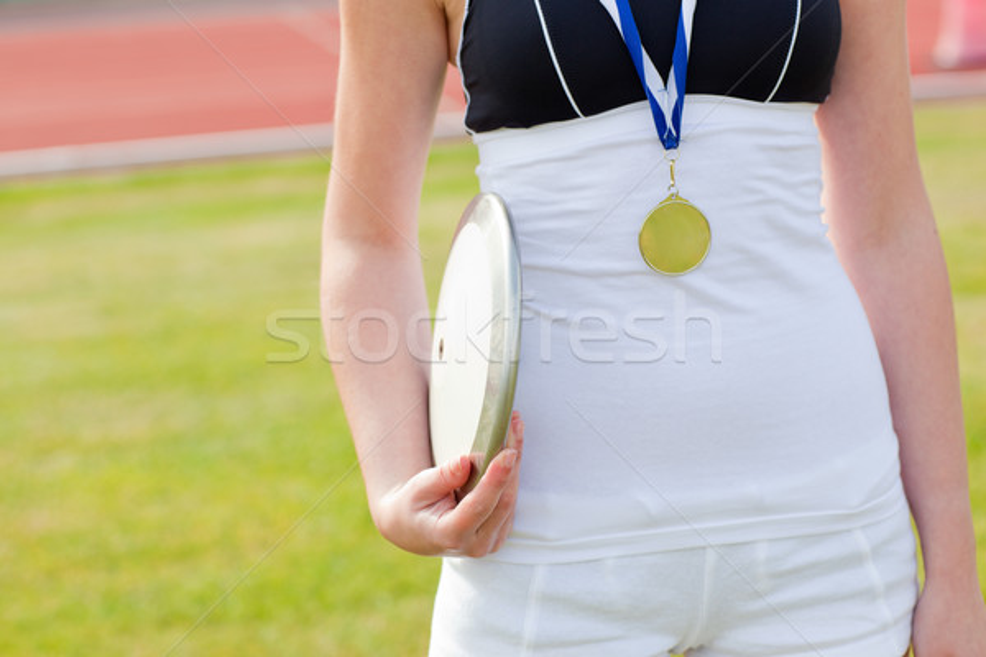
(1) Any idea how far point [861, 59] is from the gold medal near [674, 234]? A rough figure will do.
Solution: About 20 centimetres.
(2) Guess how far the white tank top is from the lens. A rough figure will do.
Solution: About 114 centimetres.
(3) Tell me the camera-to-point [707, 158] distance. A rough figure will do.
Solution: About 115 centimetres.
